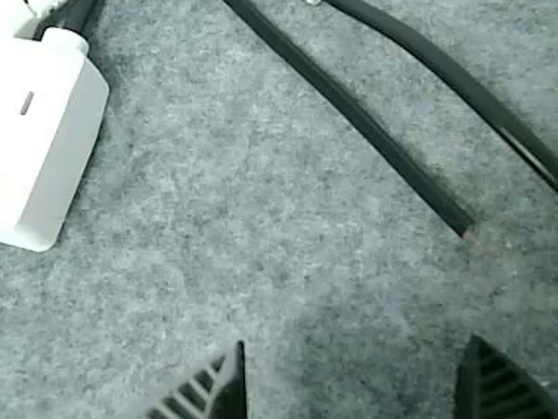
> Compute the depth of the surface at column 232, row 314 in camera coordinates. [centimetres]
15.6 centimetres
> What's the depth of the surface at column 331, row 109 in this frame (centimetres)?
16.8 centimetres
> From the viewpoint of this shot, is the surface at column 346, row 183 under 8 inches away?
Yes
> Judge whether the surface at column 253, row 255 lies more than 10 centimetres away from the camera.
Yes
